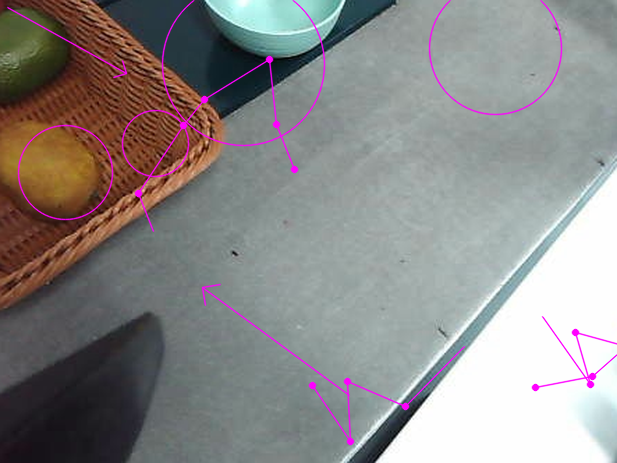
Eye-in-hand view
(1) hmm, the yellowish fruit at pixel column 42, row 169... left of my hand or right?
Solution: left
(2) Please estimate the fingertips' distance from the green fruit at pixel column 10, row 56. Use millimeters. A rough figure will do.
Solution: ~431mm
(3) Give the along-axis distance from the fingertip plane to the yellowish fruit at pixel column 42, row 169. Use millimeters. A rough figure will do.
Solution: ~271mm
